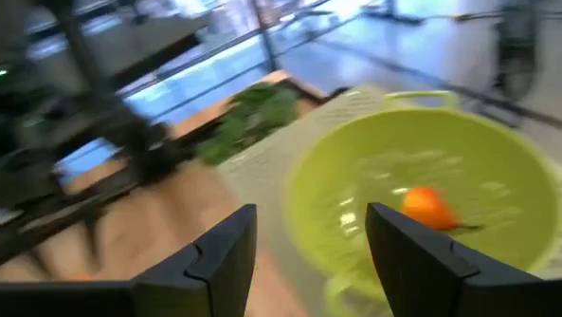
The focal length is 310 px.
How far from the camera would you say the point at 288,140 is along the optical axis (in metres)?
0.365

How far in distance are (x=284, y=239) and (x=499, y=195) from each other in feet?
0.528

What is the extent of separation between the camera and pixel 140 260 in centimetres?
49.5

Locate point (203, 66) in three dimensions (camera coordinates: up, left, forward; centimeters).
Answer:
(103.4, 87.7, 349.7)

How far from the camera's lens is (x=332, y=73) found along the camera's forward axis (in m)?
2.677

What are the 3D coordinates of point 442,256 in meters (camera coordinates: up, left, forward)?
(-0.021, -0.035, 0.066)

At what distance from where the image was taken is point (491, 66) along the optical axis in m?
2.104

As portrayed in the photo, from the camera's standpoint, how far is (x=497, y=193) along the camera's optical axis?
0.637 feet

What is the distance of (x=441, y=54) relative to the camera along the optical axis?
2415 mm

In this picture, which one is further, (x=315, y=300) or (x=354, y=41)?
(x=354, y=41)

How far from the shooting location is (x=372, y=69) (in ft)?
8.303

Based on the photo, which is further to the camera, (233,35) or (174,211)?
(233,35)

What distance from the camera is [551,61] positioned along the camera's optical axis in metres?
1.917

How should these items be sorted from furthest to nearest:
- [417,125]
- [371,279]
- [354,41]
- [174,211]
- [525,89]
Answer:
[354,41], [525,89], [174,211], [417,125], [371,279]

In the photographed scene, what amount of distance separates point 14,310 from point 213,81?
3.256m

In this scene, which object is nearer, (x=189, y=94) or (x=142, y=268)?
(x=142, y=268)

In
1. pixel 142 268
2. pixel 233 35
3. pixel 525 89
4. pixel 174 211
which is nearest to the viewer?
pixel 142 268

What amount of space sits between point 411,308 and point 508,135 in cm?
16.7

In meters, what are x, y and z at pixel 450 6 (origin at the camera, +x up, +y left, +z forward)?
(1.496, -1.668, 2.975)

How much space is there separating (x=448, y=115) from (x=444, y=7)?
3.481 metres

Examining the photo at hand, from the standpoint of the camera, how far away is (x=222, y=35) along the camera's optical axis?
3463 millimetres

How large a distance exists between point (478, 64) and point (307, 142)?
237.9cm

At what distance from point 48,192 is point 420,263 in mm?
388
